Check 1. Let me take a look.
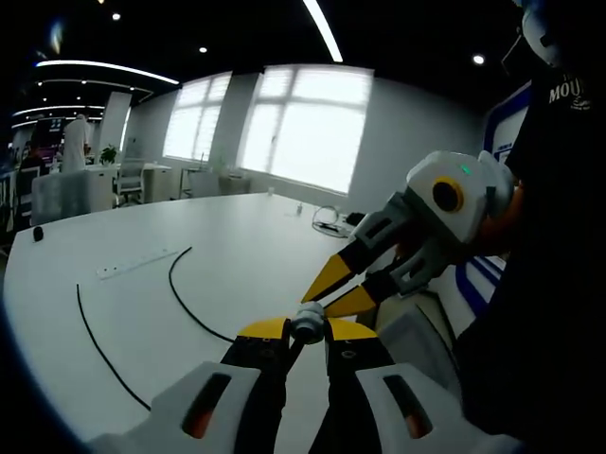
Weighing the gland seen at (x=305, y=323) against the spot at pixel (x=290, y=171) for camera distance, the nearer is the gland seen at (x=305, y=323).
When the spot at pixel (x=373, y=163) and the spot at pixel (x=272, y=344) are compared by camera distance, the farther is the spot at pixel (x=373, y=163).
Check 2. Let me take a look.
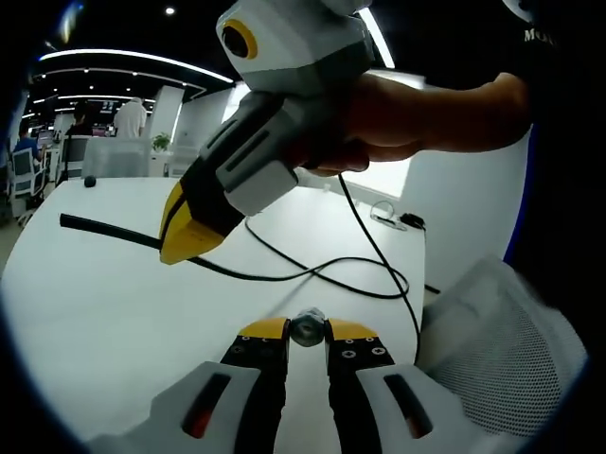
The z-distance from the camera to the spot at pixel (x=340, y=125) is 86 millimetres.
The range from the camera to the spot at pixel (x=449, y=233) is 1993 millimetres.
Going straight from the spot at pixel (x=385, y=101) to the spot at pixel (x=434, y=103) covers 48 millimetres.
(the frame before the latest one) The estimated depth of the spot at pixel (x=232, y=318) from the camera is 383 millimetres.
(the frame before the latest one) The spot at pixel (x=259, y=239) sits 860 millimetres from the camera.
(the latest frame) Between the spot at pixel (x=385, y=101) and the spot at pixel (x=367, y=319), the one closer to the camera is the spot at pixel (x=385, y=101).
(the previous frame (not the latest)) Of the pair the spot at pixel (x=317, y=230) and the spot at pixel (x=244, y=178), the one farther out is the spot at pixel (x=244, y=178).
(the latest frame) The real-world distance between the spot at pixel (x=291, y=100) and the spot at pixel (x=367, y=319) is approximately 296 millimetres.
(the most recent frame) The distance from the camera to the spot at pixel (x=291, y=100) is 84 millimetres.
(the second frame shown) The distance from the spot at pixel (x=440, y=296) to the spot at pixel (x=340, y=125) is 398 millimetres.
